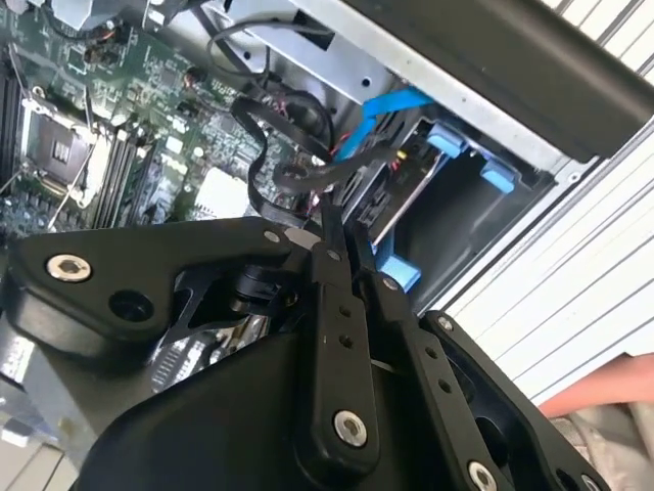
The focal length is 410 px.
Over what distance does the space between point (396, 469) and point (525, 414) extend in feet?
0.128

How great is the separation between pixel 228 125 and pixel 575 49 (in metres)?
0.264

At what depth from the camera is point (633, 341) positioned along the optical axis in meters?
0.419

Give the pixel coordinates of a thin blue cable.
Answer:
(393, 102)

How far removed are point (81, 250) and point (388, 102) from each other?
0.145m

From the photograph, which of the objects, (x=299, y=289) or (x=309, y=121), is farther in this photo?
(x=309, y=121)

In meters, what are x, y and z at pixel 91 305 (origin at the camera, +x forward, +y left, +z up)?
(0.066, 0.038, -0.010)

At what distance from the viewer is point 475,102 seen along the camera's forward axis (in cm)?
16.9

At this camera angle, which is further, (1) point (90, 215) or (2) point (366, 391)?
(1) point (90, 215)

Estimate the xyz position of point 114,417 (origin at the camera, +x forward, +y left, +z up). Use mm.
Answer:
(63, 33, -27)

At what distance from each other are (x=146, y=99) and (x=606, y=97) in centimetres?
33.3

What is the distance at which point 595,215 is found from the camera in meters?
0.351

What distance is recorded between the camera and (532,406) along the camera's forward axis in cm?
9.5

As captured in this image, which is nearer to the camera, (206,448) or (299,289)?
(206,448)

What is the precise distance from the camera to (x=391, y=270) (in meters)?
0.235

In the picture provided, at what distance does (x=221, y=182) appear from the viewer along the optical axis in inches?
14.68

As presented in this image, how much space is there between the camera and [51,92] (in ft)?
1.173

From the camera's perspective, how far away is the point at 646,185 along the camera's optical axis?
33.0cm
